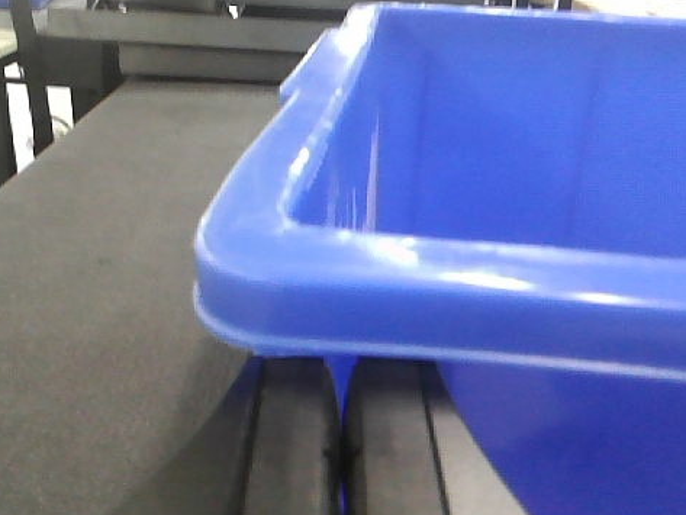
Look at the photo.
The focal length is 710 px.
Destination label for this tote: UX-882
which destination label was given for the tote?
UX-882
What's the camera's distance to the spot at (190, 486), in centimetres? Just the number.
7.6
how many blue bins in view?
One
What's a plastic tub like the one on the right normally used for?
It's normally used for storing or carrying loose items.
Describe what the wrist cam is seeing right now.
A blue plastic bin with a thick rounded rim fills the right side, with dark gripper fingers just below its near edge. To the left is a flat dark grey surface running toward some dark, blurry structures at the back.
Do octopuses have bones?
No, octopuses are invertebrates and have no bones.
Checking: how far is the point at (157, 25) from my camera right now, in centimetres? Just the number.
92.4
